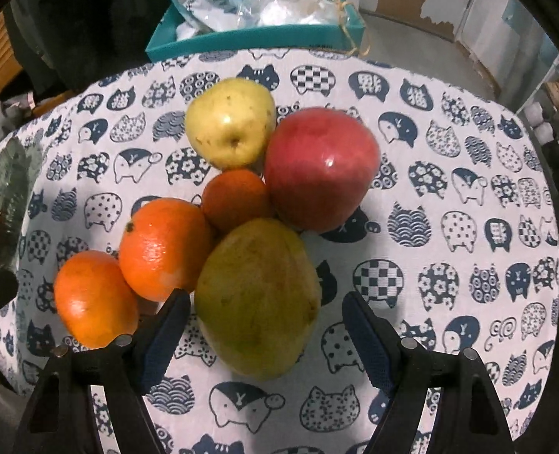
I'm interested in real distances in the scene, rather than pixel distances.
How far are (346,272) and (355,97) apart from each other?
15.3cm

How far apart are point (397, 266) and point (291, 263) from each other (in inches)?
3.81

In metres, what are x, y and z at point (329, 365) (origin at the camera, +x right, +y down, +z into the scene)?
(0.034, 0.089, 0.133)

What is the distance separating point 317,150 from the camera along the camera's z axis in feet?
0.358

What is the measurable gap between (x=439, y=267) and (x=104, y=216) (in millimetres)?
276

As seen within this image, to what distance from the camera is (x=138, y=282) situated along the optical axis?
0.361ft

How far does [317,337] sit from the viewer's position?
0.465 ft

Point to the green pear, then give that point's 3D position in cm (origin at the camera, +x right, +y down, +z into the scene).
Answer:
[257,297], at (-0.8, 2.7, 8.9)

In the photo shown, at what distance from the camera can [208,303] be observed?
0.094 meters

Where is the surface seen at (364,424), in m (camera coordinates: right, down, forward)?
(0.061, 0.135, 0.113)

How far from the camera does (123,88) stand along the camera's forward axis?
0.193 m

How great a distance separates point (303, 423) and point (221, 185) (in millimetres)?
161

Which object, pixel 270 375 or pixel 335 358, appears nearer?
pixel 270 375

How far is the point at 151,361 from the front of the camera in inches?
2.53

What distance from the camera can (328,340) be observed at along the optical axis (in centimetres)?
14.0

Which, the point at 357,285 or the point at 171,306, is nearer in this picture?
the point at 171,306

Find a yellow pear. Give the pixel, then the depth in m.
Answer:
[232,122], 0.121 m

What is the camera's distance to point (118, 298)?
10.8 cm

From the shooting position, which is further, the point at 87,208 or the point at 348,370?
the point at 87,208
